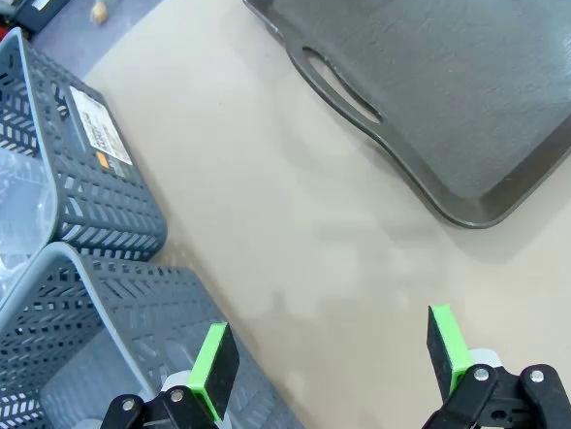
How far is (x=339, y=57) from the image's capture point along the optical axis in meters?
0.26

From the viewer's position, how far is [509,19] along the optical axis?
0.22 metres

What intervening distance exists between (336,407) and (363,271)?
10.4 centimetres

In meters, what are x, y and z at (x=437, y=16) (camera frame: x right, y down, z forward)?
(0.124, -0.165, 0.240)

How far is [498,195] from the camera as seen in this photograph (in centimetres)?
20.7

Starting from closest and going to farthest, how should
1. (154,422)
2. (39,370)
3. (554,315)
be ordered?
(154,422) → (554,315) → (39,370)

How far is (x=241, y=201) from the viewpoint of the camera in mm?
269

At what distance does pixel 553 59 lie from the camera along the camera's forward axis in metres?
0.21

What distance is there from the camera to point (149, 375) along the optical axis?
5.46 inches

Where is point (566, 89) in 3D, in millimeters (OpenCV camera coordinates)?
(224, -103, 205)

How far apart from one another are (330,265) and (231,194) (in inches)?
3.69

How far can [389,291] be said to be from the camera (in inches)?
9.13

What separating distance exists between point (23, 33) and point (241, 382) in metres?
2.89

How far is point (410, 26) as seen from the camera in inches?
9.65

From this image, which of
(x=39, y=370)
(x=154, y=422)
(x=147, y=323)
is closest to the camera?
(x=154, y=422)

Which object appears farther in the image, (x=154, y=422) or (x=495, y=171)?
(x=495, y=171)

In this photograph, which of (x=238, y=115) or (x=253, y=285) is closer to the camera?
(x=253, y=285)

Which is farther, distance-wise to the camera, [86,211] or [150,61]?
[150,61]

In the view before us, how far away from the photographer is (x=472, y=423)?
6.8 centimetres

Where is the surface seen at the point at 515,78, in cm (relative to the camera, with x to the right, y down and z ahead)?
(17.7, -10.8, 21.8)

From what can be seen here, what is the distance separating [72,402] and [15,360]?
0.349ft

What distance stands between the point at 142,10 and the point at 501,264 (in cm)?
196.8

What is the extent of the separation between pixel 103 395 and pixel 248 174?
253 mm
